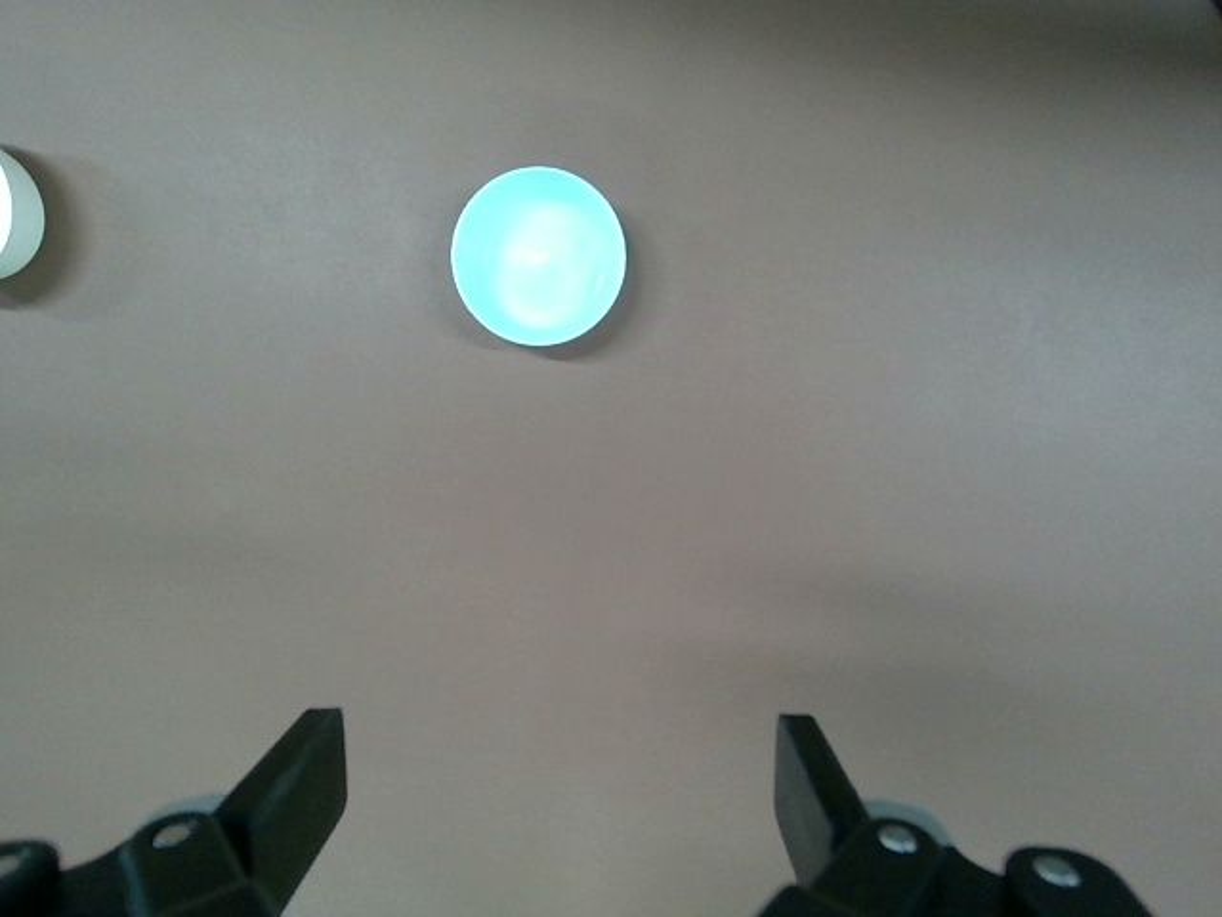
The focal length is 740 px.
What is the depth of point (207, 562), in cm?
57.4
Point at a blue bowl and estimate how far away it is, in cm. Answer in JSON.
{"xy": [541, 253], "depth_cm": 53.2}
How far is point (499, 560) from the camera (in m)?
0.569
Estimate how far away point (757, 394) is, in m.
0.551
